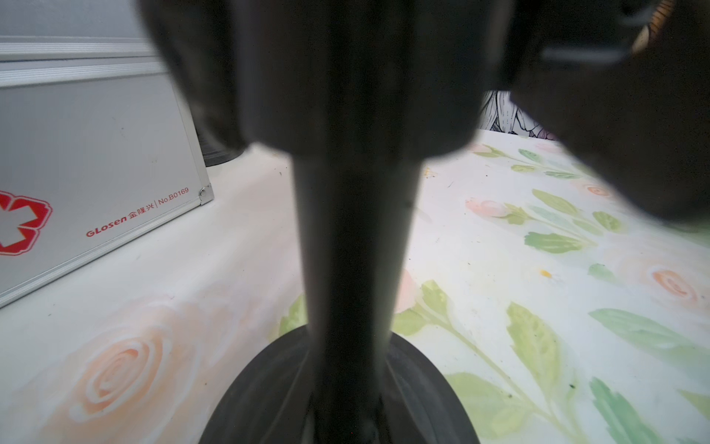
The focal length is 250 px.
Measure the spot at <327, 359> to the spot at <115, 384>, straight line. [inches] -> About 5.3in, straight-line.
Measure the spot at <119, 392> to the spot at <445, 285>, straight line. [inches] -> About 7.6in, straight-line.
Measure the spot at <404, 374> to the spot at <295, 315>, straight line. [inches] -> About 2.8in, straight-line.
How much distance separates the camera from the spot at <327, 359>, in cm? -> I'd say 5.9cm.
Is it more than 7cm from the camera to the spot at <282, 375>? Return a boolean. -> True
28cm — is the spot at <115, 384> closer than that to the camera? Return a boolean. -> True
